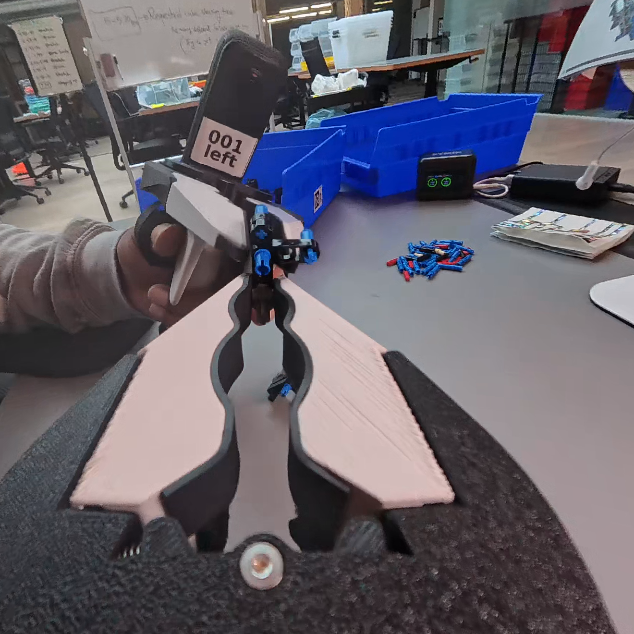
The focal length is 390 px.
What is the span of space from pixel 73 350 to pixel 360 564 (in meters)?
0.347

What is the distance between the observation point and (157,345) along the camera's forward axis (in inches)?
3.66

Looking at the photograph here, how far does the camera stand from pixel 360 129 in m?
0.760

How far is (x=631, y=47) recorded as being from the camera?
11.72 inches

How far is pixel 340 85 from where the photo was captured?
8.143 feet

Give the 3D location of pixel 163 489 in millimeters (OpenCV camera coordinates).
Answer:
(-26, 29, 62)

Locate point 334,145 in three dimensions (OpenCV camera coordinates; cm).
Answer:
(1.7, -25.5, 58.8)

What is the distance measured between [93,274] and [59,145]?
218.03 inches

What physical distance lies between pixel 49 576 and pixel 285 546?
0.109ft

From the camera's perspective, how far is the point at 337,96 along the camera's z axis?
2.435 m

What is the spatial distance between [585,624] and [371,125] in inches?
32.24

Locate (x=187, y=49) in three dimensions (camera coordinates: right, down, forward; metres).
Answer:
(-0.740, -1.476, 2.057)

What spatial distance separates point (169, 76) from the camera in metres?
2.080

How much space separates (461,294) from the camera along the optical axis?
376mm

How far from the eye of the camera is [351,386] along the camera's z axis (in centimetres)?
8.8

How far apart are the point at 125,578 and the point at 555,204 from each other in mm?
616

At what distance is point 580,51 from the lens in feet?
1.143

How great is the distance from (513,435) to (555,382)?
5.9cm
